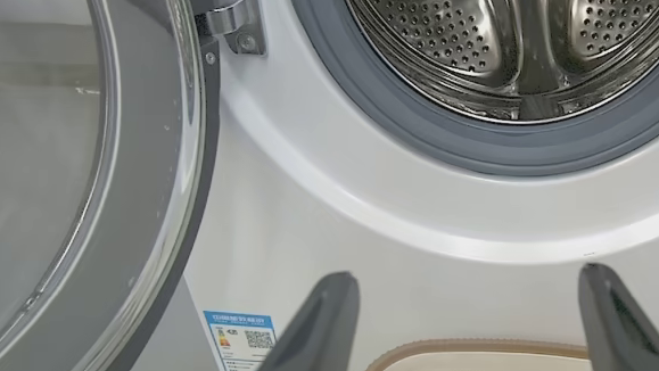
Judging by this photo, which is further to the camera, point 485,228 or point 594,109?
point 485,228

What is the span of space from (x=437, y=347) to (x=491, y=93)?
232 millimetres

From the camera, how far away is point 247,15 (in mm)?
399

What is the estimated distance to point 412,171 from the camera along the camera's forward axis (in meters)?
0.451

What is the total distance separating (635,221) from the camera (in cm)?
42.0

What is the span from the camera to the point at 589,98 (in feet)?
1.287

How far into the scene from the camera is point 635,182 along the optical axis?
0.405 m

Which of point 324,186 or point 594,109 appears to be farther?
point 324,186

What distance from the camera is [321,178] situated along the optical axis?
1.533 feet

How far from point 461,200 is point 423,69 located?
112mm

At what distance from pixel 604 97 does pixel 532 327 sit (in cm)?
22.7

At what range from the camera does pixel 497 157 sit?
0.429 m

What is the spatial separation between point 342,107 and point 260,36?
74 mm

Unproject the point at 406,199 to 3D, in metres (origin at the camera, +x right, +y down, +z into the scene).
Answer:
(0.064, 0.013, 0.467)

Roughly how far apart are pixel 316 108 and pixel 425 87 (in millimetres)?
82

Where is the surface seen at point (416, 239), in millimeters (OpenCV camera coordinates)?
(72, 47, 473)

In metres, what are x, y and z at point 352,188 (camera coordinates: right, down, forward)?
(0.020, 0.003, 0.472)

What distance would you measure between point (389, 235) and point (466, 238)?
0.065 meters

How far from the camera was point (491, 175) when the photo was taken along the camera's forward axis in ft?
1.444

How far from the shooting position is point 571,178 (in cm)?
42.0
